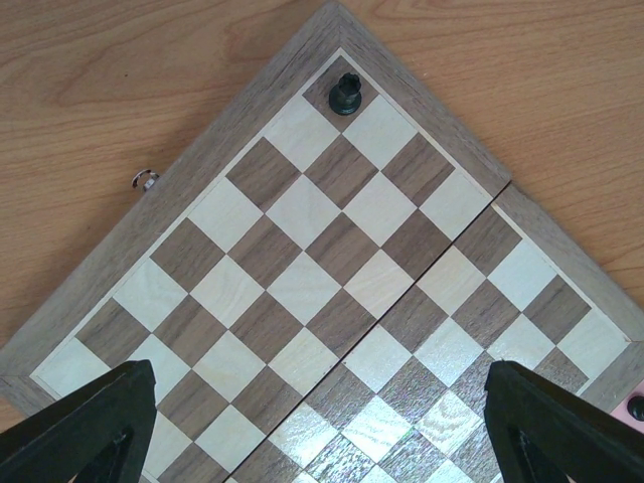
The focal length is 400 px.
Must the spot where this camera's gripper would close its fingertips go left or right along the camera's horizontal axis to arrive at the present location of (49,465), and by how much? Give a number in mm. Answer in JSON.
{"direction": "left", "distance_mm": 42}

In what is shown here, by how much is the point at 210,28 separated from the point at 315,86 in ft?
0.259

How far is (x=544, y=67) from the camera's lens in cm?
24.4

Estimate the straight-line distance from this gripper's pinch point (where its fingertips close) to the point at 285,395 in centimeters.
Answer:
13.9

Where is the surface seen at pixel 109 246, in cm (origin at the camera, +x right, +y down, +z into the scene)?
(-11.5, 0.1, 21.5)

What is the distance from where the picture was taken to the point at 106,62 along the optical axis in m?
0.234

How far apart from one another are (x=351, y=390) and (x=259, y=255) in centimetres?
9.4

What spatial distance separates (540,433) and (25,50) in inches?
12.07

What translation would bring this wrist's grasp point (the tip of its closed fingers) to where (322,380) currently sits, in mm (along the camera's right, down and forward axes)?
(2, 44, 128)

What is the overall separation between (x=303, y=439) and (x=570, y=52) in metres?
0.287

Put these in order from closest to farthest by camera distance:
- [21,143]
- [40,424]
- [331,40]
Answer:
[40,424]
[331,40]
[21,143]

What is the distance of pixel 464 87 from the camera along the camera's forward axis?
0.798 ft

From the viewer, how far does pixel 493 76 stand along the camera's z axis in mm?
244

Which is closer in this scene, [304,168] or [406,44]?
[304,168]

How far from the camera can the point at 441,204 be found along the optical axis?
0.724 feet

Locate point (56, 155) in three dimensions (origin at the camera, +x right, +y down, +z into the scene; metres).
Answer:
(-0.158, -0.053, 0.235)

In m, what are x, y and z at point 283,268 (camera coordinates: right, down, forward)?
(-0.019, 0.014, 0.220)

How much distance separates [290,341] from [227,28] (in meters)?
0.189

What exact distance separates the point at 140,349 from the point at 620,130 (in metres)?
0.322

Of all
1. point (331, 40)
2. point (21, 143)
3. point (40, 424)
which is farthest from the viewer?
point (21, 143)

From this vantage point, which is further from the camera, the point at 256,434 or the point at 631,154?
the point at 631,154

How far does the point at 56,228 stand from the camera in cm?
23.8

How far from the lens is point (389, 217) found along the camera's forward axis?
220 millimetres

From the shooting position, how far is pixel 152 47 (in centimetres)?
23.4

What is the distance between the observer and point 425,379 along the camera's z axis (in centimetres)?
22.6

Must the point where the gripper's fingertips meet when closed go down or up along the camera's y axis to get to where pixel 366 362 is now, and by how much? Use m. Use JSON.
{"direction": "down", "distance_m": 0.034}
